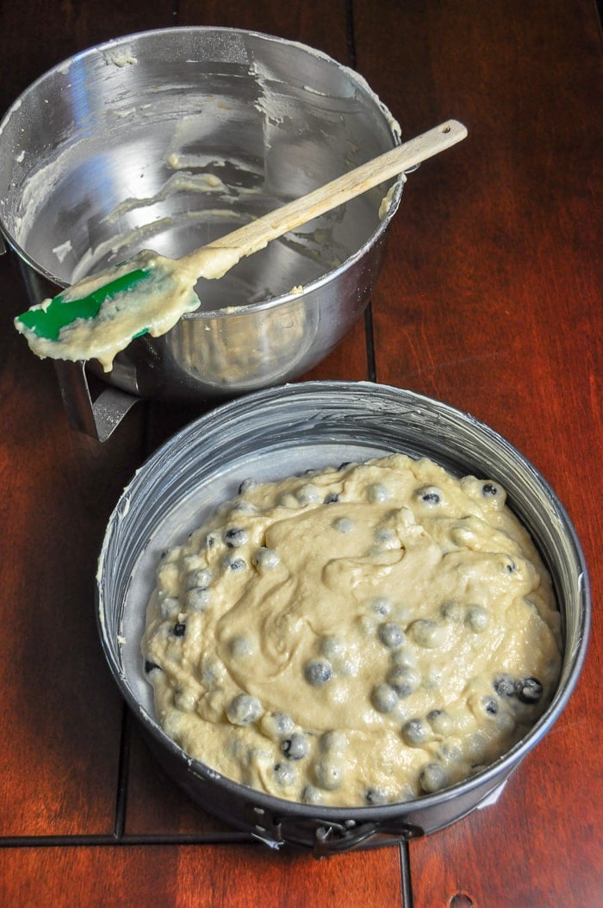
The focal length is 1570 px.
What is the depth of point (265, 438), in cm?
94.3
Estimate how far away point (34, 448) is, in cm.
97.9
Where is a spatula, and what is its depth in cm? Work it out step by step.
Pixel: (174, 280)
Endpoints: (33, 349), (465, 131)
Size in the image = √((465 - 33)² + (349 - 131)²) = 484 px
Physical size ≈ 26.0 cm
Depth = focal length · physical size / size in the image = 1570 · 26.0 / 484 = 84.3 cm
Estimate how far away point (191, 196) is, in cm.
107.2
